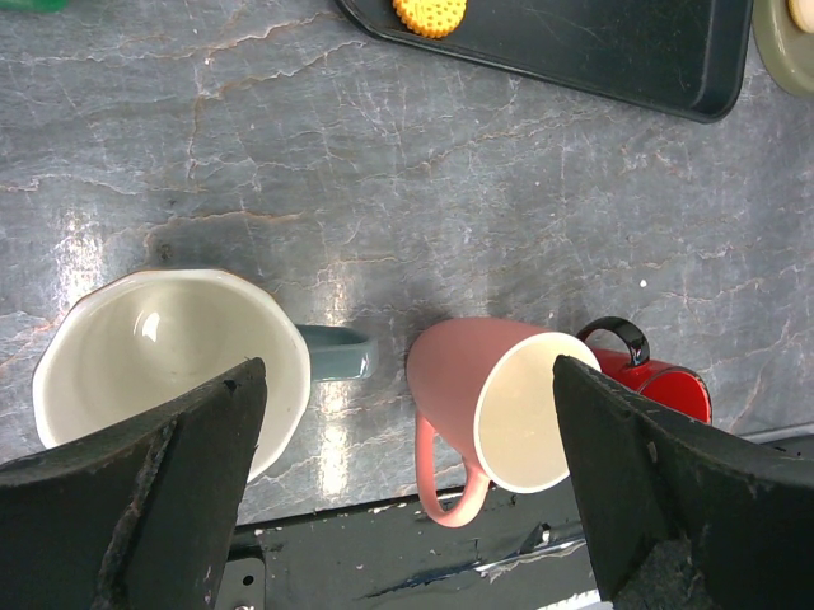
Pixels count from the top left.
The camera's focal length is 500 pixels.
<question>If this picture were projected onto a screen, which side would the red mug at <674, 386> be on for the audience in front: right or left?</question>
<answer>Right.</answer>
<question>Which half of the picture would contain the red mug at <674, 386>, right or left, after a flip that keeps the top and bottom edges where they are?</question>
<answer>Left.</answer>
